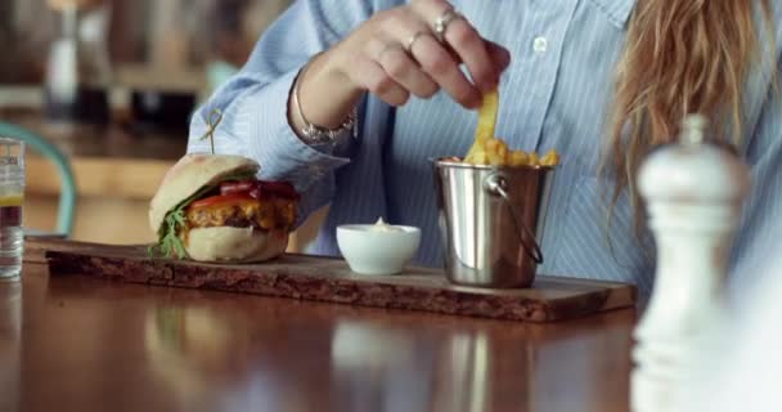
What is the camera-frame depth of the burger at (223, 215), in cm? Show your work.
Edges: (149, 208), (297, 208)
Physical size across the view ≈ 11.3 cm
Apparent size = 297 − 149 = 148 px
Focal length ≈ 1690 px
Distance = focal length × physical size / apparent size = 1690 × 11.3 / 148 = 129.0 cm
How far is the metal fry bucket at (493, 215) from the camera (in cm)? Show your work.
Edges: (493, 165), (493, 288)
Physical size across the view ≈ 8.6 cm
Apparent size = 288 − 165 = 123 px
Distance = focal length × physical size / apparent size = 1690 × 8.6 / 123 = 118.2 cm
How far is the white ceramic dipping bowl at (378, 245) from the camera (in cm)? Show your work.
Edges: (336, 242), (419, 242)
Physical size across the view ≈ 6.0 cm
Apparent size = 419 − 336 = 83 px
Distance = focal length × physical size / apparent size = 1690 × 6.0 / 83 = 122.2 cm
